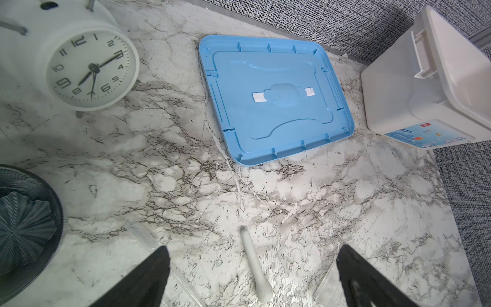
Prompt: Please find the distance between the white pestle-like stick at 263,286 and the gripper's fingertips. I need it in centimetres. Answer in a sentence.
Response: It's 20.0 centimetres.

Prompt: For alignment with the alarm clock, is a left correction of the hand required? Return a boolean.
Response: True

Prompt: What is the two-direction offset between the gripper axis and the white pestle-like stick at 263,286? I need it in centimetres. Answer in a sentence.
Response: It's 1.8 centimetres to the right and 18.1 centimetres down in the gripper's frame.

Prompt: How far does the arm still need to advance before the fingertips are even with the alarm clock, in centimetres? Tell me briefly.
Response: 13.4 centimetres in the pointing direction.

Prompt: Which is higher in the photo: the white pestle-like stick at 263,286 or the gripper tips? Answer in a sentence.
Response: In the photo, the gripper tips appear higher than the white pestle-like stick at 263,286.

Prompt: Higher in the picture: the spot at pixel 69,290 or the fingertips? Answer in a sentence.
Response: In the picture, the fingertips appear higher than the spot at pixel 69,290.

